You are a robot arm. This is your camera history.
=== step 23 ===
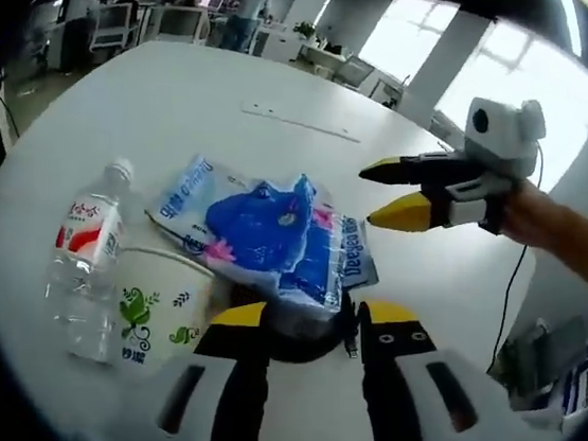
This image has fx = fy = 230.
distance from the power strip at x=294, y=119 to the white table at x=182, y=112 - 0.241 m.
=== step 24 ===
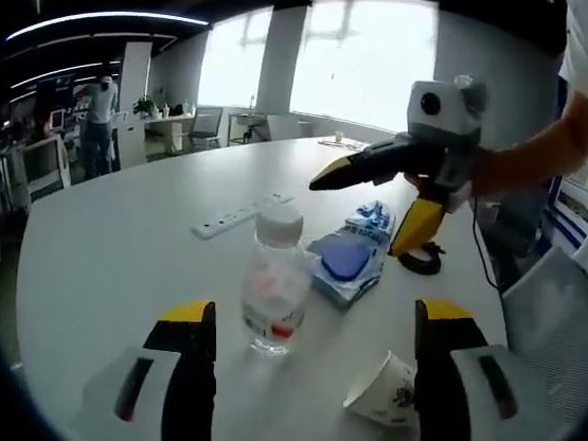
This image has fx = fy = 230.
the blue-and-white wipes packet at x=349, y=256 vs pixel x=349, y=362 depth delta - 0.170 m.
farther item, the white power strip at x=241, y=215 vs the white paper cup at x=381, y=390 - The white power strip.
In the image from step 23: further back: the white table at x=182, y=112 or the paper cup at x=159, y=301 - The white table.
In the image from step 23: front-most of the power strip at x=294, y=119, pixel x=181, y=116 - Pixel x=181, y=116.
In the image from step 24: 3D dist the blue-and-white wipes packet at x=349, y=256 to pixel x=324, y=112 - 2.692 m.
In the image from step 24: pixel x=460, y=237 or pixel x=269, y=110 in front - Pixel x=460, y=237.
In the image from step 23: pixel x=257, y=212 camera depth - 0.214 m.
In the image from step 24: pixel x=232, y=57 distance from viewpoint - 3.056 m.
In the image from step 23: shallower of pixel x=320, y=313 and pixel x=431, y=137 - Pixel x=320, y=313.
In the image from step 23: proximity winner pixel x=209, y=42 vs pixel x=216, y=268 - Pixel x=216, y=268.
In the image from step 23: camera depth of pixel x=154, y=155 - 0.244 m.
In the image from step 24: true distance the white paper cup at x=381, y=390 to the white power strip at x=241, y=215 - 0.438 m.
